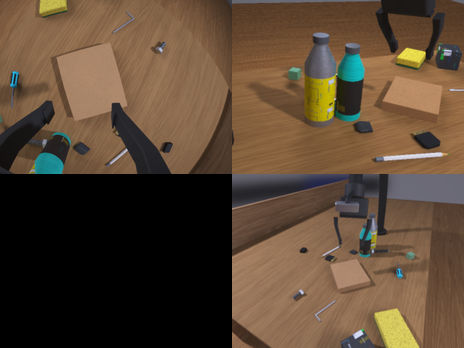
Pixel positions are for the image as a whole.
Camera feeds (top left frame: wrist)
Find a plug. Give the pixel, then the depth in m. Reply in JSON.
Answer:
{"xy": [82, 149], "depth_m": 0.257}

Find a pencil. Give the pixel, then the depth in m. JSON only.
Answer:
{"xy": [117, 157], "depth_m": 0.280}

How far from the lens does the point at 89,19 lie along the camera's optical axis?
0.25 m

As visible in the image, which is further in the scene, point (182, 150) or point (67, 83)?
point (182, 150)

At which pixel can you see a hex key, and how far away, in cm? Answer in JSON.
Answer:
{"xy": [125, 24], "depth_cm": 26.9}

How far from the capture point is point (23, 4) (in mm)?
686

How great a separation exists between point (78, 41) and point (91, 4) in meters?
0.12

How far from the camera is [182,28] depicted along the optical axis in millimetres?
318

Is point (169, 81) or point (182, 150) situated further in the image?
point (182, 150)

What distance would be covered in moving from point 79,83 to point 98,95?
49 millimetres

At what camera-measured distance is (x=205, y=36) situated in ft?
3.97

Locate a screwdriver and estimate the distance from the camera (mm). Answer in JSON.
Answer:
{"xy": [14, 85], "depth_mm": 201}

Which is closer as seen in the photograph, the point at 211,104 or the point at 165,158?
the point at 165,158

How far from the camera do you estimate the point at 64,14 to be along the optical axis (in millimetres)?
236

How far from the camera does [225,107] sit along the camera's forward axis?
41.6cm

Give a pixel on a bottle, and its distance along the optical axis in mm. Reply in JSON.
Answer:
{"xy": [53, 155], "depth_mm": 157}

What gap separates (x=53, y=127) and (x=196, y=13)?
209.0 cm

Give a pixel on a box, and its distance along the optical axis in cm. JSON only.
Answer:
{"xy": [91, 81], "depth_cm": 23.9}

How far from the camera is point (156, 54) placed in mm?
295

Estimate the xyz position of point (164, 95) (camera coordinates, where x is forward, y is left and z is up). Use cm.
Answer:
(30.7, -14.1, -2.3)

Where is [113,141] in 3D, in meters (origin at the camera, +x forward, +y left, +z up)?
(0.282, 0.004, -0.147)

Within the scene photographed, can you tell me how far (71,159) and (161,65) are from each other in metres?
0.37

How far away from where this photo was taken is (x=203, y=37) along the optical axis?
119.7 cm
